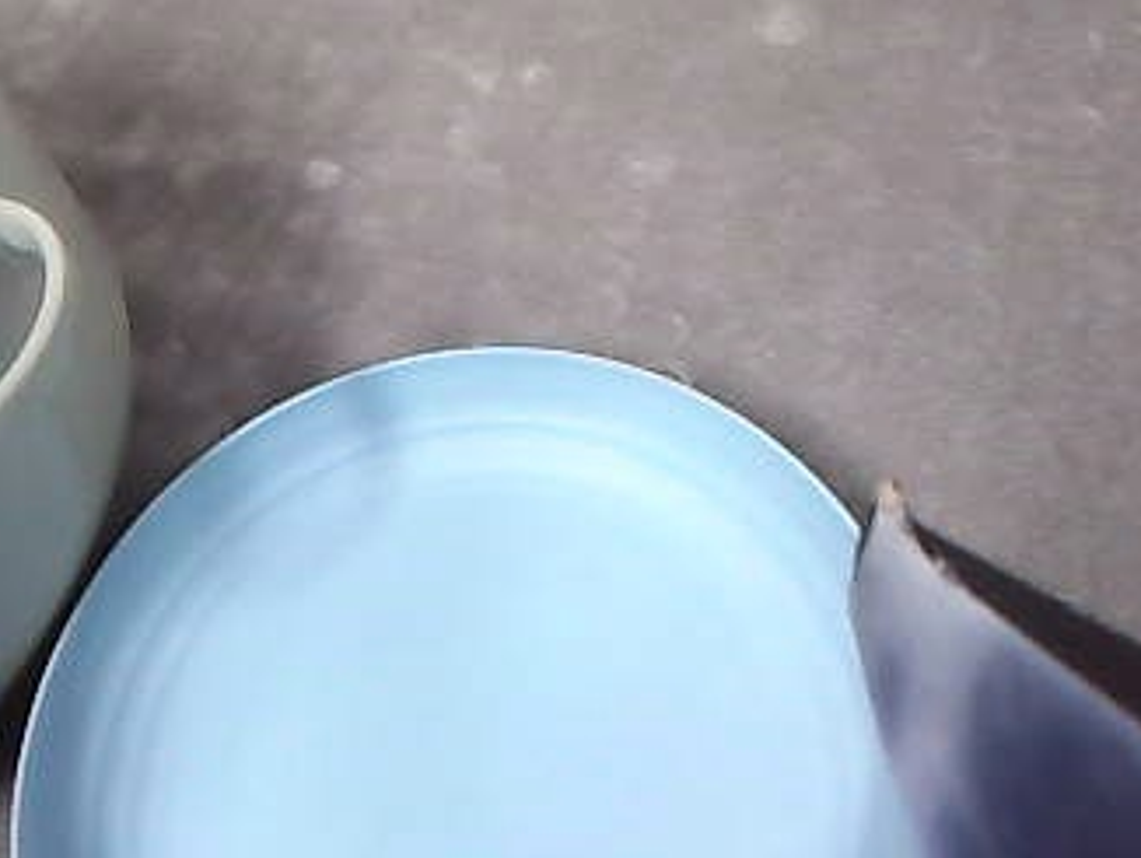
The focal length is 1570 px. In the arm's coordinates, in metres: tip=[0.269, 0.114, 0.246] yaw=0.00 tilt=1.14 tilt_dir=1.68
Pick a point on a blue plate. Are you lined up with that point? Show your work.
Blue plate: at (474, 810)
Where the gripper would land, going straight down: below the picture
Error right in the picture ≈ -0.022 m
Error up in the picture ≈ 0.073 m
Picture right, in the arm's axes = (cos(yaw), sin(yaw)) = (cos(0.00), sin(0.00)) = (1.000, 0.000)
Picture up, in the arm's axes = (-sin(yaw), cos(yaw)) = (0.000, 1.000)
Move = error right * picture right + error up * picture up = -0.022 * (1.000, 0.000) + 0.073 * (0.000, 1.000) = (-0.022, 0.073) m
New position = tip + move = (0.269, 0.114) + (-0.022, 0.073) = (0.247, 0.187) m
Distance to move = sqrt((-0.022)^2 + 0.073^2) = 0.076 m
Lined up (within 0.02 m)? 0.076 >= 0.02, so no
